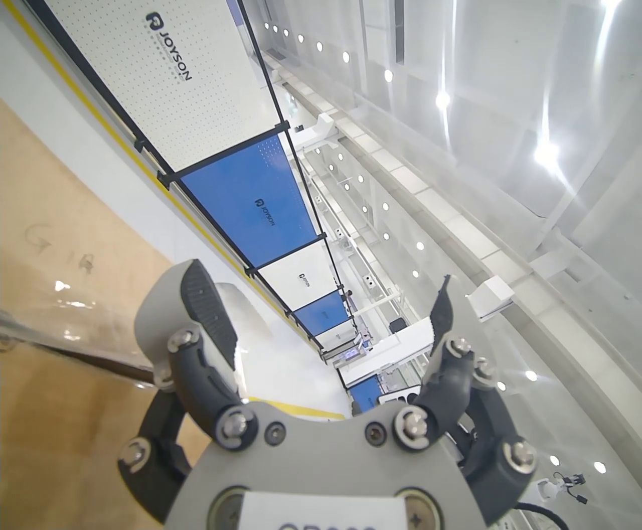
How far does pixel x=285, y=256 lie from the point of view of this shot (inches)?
approx. 124.4 inches
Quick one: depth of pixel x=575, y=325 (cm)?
approx. 374.7 centimeters
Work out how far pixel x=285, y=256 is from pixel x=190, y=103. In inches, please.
approx. 74.1 inches
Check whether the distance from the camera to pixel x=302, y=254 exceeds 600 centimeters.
no
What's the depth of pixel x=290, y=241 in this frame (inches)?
approx. 118.3 inches
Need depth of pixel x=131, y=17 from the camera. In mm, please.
approx. 1238 millimeters
